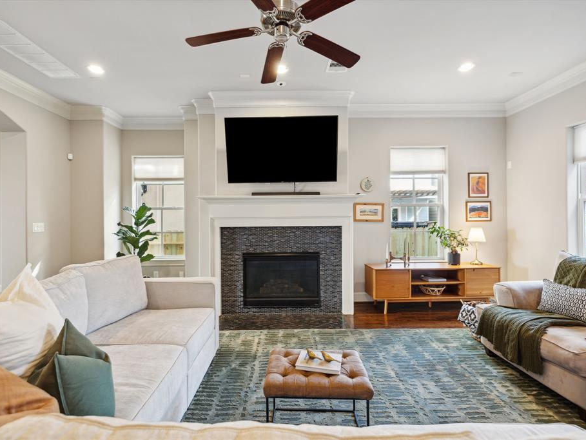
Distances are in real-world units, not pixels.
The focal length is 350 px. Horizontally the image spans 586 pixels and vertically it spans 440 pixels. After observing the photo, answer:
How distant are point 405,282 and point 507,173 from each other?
222 centimetres

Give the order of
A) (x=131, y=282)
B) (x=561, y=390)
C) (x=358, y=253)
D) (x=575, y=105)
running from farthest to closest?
(x=358, y=253)
(x=575, y=105)
(x=131, y=282)
(x=561, y=390)

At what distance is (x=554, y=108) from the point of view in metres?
4.15

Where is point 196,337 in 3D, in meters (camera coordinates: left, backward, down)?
(0.64, -2.31, 0.77)

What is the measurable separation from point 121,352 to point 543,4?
3.65 m

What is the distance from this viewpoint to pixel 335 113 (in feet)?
14.6

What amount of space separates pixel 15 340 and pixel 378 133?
466 centimetres

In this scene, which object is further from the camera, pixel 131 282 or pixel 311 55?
pixel 311 55

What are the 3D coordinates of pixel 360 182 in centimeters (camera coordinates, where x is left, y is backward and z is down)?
(-94, -498, -53)

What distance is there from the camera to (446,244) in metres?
4.76

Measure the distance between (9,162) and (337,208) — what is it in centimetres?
394

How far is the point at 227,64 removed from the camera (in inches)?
139

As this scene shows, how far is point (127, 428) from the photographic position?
67 centimetres

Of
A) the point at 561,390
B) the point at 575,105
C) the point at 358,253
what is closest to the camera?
the point at 561,390

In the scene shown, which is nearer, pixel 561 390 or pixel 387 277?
pixel 561 390

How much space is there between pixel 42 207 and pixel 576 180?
6324mm

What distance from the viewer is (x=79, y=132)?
16.1 feet

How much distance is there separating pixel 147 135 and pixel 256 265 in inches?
113

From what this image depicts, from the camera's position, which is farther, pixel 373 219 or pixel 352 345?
pixel 373 219

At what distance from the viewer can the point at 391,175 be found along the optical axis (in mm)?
5070

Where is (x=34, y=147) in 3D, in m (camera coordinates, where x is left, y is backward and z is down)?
(3.13, -4.21, -0.88)

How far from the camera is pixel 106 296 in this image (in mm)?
2440

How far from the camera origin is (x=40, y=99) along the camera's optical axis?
4294mm
